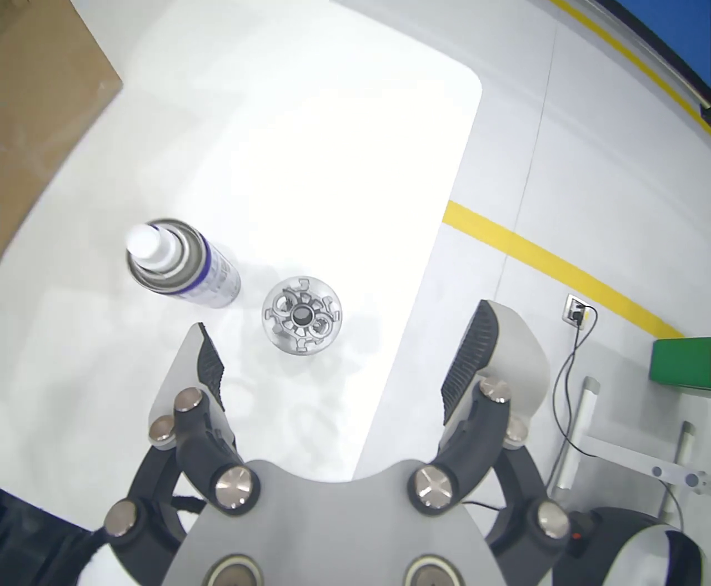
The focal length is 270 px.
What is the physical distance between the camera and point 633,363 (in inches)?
41.33

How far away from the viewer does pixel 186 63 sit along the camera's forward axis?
255mm

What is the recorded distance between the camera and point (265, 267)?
24.4 centimetres

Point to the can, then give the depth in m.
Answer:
[180,266], 0.141 m

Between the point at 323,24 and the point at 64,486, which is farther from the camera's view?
the point at 323,24

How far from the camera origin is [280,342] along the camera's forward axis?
7.43 inches

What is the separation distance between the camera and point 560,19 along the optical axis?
134.6 cm

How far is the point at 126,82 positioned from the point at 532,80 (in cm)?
171.2

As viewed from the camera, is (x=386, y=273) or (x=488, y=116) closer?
(x=386, y=273)

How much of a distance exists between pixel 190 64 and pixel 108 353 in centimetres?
29.0

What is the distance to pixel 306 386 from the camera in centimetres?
24.0

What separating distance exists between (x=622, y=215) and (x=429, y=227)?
5.194ft

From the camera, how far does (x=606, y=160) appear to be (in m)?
1.23

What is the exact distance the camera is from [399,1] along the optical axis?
1.14 metres

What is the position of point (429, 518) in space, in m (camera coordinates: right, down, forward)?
(0.016, 0.044, 0.050)

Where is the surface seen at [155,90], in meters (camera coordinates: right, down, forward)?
(-0.191, -0.199, 0.247)

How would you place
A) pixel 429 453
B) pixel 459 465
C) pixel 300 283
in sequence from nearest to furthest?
1. pixel 459 465
2. pixel 300 283
3. pixel 429 453

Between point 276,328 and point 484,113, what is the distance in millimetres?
1394
